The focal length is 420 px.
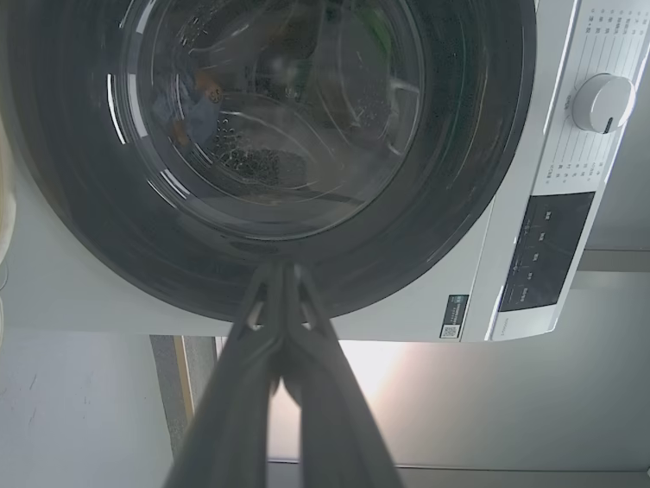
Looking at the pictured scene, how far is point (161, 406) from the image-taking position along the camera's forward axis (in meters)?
1.196

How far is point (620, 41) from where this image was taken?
0.340 meters

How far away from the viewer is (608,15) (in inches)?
13.11

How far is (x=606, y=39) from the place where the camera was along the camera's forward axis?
34.2 cm

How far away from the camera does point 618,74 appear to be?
354mm

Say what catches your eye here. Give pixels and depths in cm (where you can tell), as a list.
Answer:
- white dial (602, 102): 36.3 cm
- clothes (190, 104)
